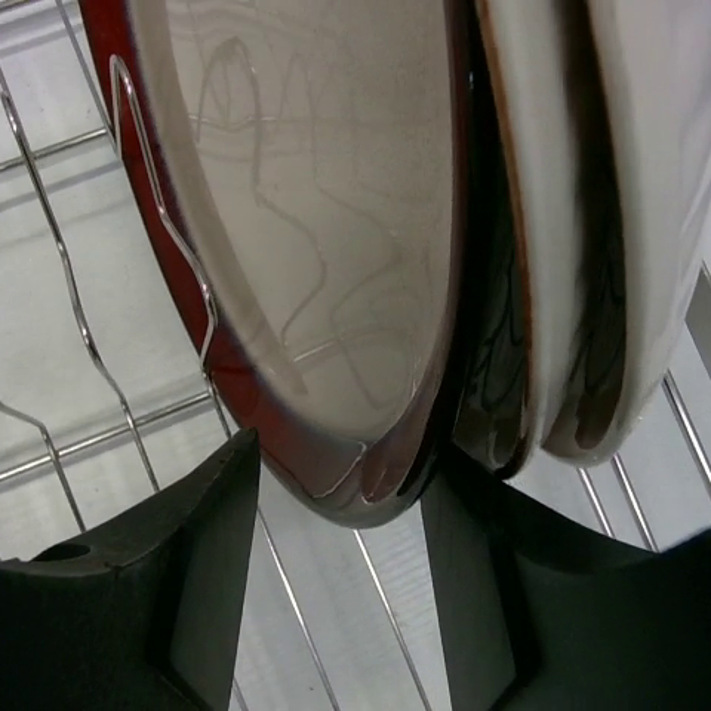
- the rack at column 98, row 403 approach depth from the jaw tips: 6.2 cm.
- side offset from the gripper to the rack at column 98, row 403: 9.7 cm left.
